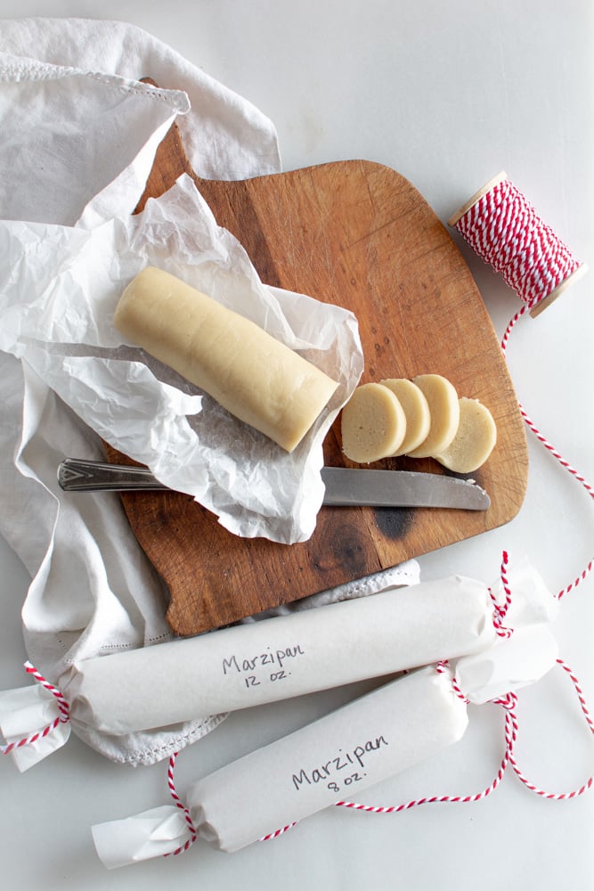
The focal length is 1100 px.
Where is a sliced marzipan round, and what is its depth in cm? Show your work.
Position in the image: (438, 413)
Edges: (435, 454), (440, 374)
Span in pixels = sqrt((440 - 435)^2 + (454 - 374)^2) = 80 px
Physical span: about 4.1 cm
Distance from the camera = focal length * physical span / span in pixels = 1100 * 4.1 / 80 = 56.4 cm
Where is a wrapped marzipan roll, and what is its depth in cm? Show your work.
Position in the image: (338, 751)
Edges: (107, 865), (556, 644)
Span in pixels = sqrt((556 - 107)^2 + (865 - 644)^2) = 500 px
Physical span: about 25.6 cm
Distance from the camera = focal length * physical span / span in pixels = 1100 * 25.6 / 500 = 56.3 cm
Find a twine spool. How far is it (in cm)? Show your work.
Position in the image: (517, 244)
Edges: (475, 194), (560, 294)
Span in pixels = sqrt((560 - 475)^2 + (294 - 194)^2) = 131 px
Physical span: about 6.9 cm
Distance from the camera = focal length * physical span / span in pixels = 1100 * 6.9 / 131 = 57.9 cm
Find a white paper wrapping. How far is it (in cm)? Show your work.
Position in the image: (283, 658)
Edges: (73, 704), (490, 608)
Span in pixels = sqrt((490 - 73)^2 + (704 - 608)^2) = 428 px
Physical span: about 21.5 cm
Distance from the camera = focal length * physical span / span in pixels = 1100 * 21.5 / 428 = 55.3 cm
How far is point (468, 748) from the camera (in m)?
0.61
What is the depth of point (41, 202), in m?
0.57
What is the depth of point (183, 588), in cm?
56.2
